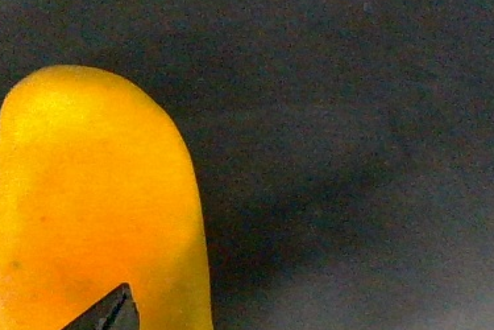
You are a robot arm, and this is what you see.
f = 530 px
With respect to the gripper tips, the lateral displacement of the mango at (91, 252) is 6.0 centimetres to the left.
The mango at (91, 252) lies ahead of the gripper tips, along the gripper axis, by 2.9 centimetres.
